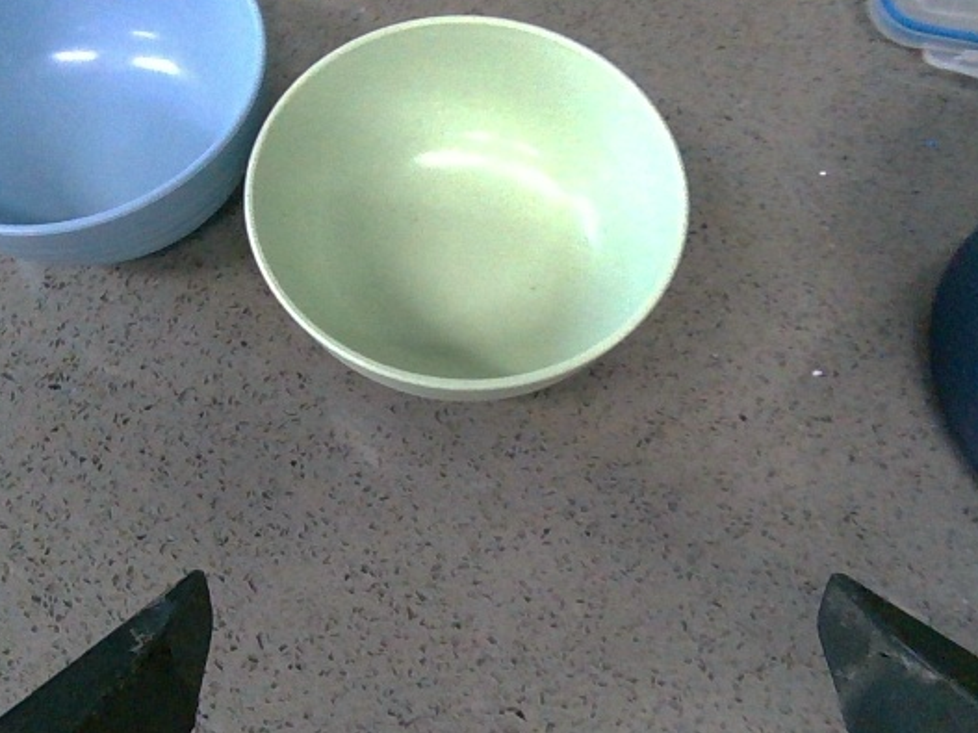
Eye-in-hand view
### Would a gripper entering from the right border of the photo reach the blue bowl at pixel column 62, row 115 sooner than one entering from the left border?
no

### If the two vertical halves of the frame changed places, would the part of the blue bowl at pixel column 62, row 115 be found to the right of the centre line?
yes

